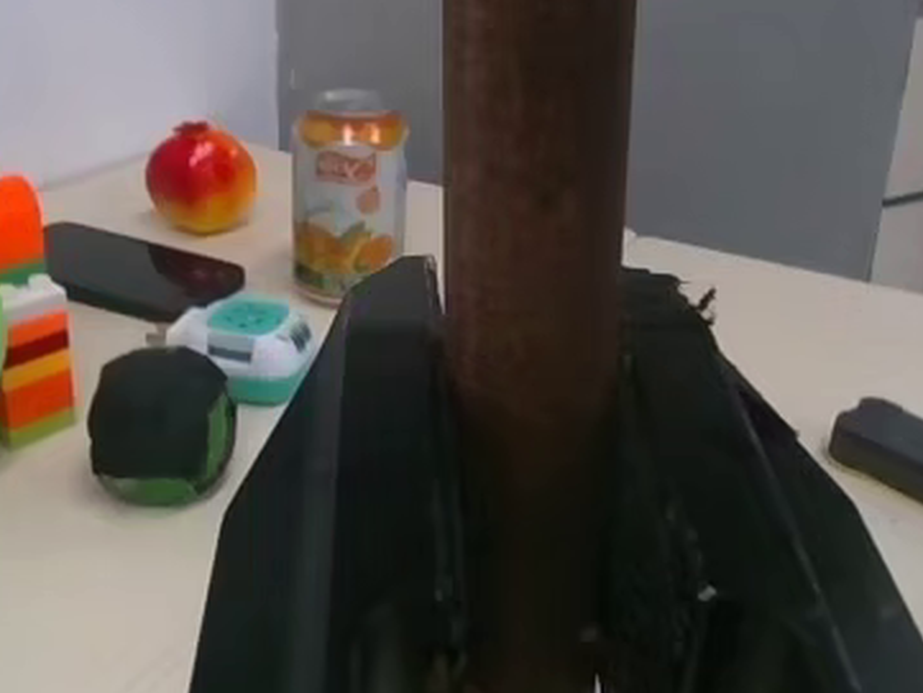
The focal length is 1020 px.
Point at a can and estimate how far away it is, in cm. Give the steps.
Position in the image: (346, 139)
Opposite edges: (292, 195), (405, 195)
Span in pixels = 405 - 292 = 113 px
Real span ≈ 6.2 cm
Depth = focal length * real span / span in pixels = 1020 * 6.2 / 113 = 56.0 cm
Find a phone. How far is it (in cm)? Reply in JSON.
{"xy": [90, 280], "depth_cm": 56.8}
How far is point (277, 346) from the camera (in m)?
0.455
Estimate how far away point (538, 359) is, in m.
0.069
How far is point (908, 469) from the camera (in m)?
0.420
